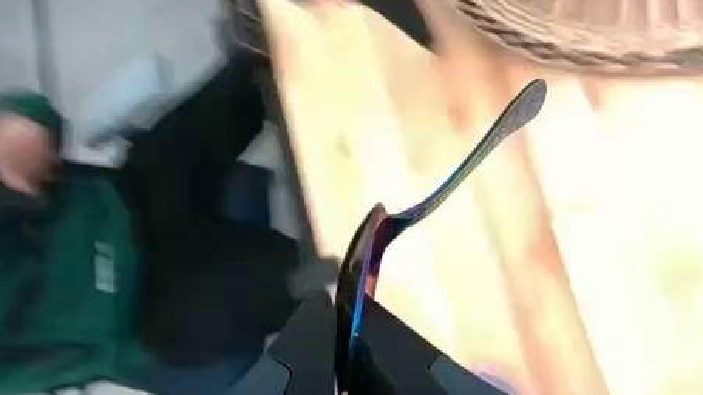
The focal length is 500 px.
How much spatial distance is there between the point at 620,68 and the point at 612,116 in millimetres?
31

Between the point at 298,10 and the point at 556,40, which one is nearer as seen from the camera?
the point at 556,40

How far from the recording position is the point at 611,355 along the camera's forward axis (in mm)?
343

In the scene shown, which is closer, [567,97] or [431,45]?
[567,97]

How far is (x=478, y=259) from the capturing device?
0.393m

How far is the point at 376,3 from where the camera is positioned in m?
0.342

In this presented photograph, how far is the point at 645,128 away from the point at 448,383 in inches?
13.29

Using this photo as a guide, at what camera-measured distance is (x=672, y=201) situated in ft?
1.100

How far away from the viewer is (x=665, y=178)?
33.8 cm

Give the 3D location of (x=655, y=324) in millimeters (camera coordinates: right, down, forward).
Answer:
(189, 81, 333)

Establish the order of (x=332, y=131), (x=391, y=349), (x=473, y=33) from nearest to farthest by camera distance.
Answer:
(x=391, y=349) < (x=473, y=33) < (x=332, y=131)

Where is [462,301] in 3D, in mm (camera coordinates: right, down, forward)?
(84, 81, 395)

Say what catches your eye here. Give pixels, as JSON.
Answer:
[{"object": "slim stem", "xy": [468, 167]}]

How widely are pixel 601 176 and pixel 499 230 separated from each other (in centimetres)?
7.5

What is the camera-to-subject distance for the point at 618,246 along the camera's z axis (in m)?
0.347

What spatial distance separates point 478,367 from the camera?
0.385 m

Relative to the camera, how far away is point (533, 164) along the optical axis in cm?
37.9

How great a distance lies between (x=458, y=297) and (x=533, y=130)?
0.444 ft
